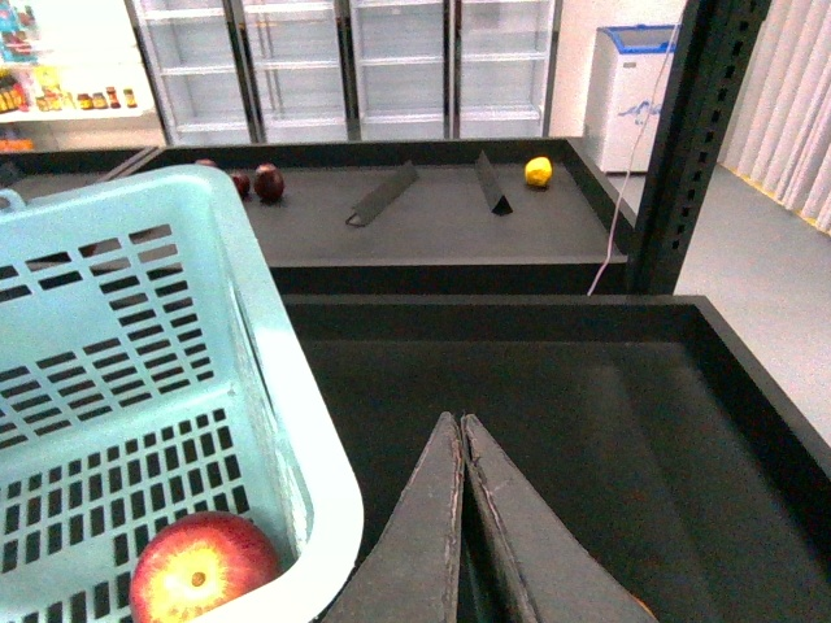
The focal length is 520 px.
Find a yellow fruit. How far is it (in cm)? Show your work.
Position in the image: (538, 170)
Opposite edges: (538, 156), (538, 188)
Span in pixels = 188 − 156 = 32 px
Real span ≈ 8.1 cm
Depth = focal length × real span / span in pixels = 520 × 8.1 / 32 = 131.6 cm
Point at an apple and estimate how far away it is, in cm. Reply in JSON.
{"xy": [198, 566], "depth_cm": 27.1}
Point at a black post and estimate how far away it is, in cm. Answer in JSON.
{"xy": [682, 144], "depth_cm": 66.7}
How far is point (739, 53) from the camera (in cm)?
59.5
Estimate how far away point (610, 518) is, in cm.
53.3
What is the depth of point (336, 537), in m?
0.166
